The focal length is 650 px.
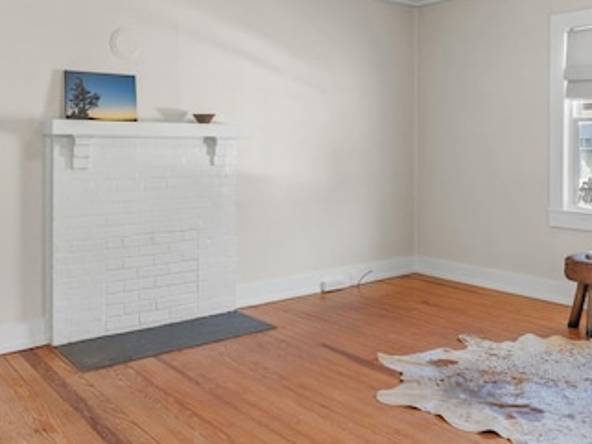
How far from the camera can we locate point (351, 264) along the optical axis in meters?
5.88

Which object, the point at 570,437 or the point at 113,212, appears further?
the point at 113,212

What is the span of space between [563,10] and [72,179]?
3.80 m

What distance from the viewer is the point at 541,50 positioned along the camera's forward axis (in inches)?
195

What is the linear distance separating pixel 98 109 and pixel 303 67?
5.91ft

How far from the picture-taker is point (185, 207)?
4731mm

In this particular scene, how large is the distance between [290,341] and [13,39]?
101 inches

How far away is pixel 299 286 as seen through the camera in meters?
5.52

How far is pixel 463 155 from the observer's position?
5717 mm

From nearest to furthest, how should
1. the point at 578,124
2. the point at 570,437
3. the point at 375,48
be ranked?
the point at 570,437 → the point at 578,124 → the point at 375,48

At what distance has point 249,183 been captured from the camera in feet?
17.0

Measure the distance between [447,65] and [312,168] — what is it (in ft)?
5.28

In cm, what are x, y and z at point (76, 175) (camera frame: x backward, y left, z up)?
(-426, 138, 31)

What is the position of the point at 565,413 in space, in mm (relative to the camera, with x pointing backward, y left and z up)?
(-3026, -1262, -889)

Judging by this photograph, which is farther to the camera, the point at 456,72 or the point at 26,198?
the point at 456,72

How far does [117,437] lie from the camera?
118 inches

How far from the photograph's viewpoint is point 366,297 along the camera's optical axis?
5394 millimetres

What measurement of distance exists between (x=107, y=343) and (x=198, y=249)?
0.90m

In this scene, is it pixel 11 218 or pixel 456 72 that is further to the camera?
pixel 456 72

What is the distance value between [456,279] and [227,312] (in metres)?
2.16

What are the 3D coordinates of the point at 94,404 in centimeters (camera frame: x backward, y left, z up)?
(-336, 96, -87)

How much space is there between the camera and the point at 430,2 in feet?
19.3

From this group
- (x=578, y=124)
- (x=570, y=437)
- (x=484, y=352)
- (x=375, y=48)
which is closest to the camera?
(x=570, y=437)
